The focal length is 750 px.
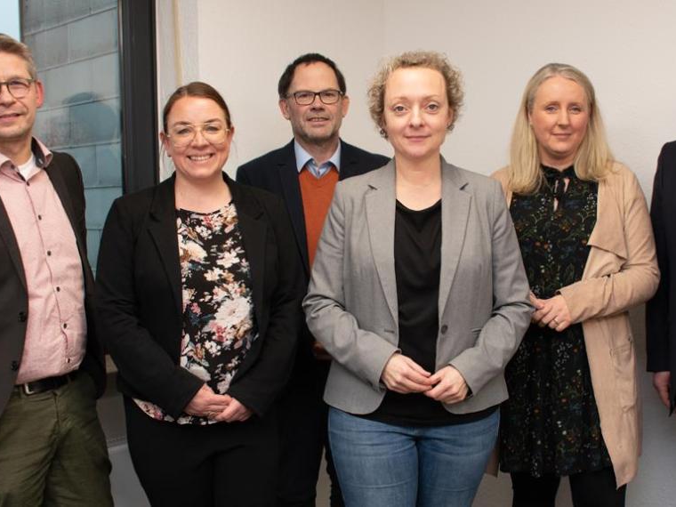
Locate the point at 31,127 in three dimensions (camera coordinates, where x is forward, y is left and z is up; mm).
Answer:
(2050, 807, 333)

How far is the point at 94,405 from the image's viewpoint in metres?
2.21

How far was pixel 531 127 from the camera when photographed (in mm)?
2248

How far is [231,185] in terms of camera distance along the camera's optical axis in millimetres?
2112

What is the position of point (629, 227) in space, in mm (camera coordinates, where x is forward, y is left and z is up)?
(2163, -864, 78)

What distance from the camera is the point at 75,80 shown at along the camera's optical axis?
2.84 metres

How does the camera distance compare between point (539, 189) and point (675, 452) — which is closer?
point (539, 189)

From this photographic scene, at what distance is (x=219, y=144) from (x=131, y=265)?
1.27ft

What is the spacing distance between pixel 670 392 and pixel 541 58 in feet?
4.84

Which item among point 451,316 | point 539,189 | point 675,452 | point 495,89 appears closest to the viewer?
point 451,316

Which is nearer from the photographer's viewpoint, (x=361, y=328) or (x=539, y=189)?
(x=361, y=328)

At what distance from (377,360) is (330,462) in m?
0.88

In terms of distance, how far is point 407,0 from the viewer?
3594 mm

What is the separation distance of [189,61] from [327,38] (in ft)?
2.54

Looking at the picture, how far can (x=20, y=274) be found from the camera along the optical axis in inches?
78.0

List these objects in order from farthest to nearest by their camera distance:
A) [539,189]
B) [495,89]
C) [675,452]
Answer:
[495,89]
[675,452]
[539,189]

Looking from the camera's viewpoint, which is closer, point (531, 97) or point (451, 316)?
point (451, 316)

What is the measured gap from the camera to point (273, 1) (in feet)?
10.4

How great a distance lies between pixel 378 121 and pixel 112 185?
4.40ft

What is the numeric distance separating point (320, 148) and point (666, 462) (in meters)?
1.72

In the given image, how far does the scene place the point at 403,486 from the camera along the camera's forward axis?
5.97 feet

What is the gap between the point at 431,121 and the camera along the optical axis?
6.11ft

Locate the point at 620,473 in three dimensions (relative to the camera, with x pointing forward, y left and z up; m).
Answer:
(2.09, -0.81, -0.63)
